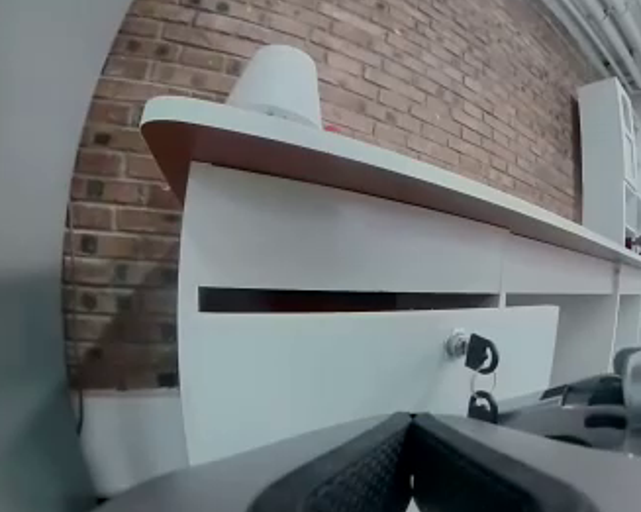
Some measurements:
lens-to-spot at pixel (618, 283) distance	0.46 m
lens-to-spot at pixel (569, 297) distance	0.56 m
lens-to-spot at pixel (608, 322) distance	0.47 m
